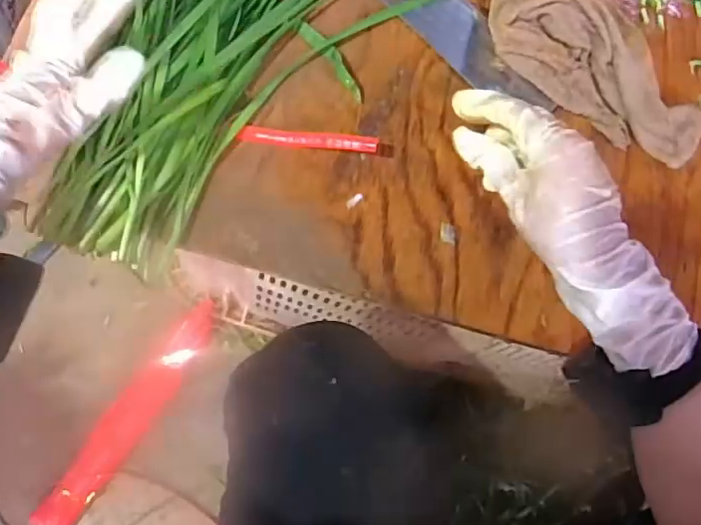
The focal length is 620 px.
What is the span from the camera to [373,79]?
47.4 centimetres

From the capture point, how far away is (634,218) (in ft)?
1.638

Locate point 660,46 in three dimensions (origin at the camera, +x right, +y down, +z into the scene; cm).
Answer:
(32.8, -20.3, 53.9)

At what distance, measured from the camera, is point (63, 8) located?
35.4 centimetres

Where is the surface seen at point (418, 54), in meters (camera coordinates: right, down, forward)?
(0.062, -0.169, 0.489)

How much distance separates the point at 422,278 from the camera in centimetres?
44.6

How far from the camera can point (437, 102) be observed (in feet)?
1.584

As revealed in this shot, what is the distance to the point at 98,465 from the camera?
0.706 meters

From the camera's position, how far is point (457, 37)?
0.496 metres

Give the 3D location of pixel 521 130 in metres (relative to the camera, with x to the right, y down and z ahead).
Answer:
(0.105, -0.076, 0.354)

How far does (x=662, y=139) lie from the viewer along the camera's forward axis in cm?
49.6

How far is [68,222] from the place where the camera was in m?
0.388

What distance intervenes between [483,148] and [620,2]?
1.062 feet
